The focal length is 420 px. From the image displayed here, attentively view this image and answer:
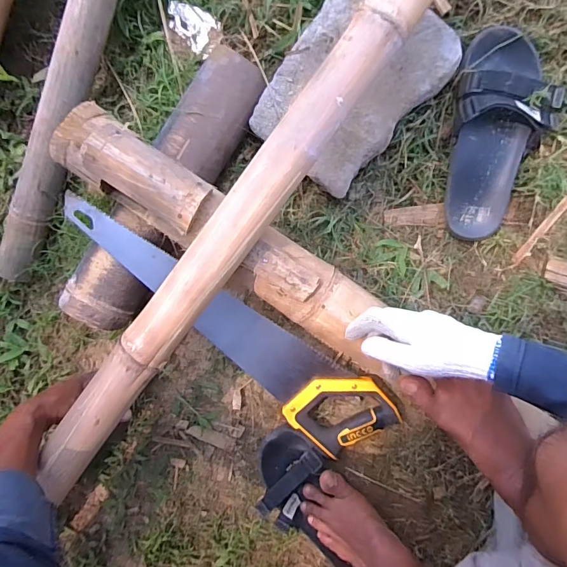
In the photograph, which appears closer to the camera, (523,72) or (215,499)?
(523,72)

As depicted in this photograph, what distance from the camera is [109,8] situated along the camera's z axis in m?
0.608

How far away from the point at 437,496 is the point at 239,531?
1.090ft

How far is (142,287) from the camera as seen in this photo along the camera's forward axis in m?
0.607

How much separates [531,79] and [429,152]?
15.0cm

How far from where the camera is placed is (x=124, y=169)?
494 millimetres

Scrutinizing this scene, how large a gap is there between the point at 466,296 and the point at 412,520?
370mm

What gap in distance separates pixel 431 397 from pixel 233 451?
353 mm

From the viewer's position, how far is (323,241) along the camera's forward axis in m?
0.648

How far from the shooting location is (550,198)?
1.982 feet

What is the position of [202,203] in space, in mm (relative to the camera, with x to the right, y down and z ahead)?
(-100, -99, 511)

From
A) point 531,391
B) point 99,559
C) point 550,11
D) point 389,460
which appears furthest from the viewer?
point 99,559

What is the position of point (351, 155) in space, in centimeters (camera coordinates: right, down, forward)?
(9.5, -17.9, 58.1)

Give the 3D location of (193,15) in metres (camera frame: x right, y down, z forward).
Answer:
(-0.141, -0.421, 0.653)

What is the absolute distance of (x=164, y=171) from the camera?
19.62 inches

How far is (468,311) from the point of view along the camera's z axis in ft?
2.118

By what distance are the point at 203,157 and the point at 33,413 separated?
40.4cm

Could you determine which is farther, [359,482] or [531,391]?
[359,482]

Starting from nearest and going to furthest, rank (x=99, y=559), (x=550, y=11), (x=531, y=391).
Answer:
(x=531, y=391), (x=550, y=11), (x=99, y=559)

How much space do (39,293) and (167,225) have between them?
0.346 m

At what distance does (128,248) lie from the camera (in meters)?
0.593

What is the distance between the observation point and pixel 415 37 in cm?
52.9

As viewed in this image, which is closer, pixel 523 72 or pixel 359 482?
pixel 523 72
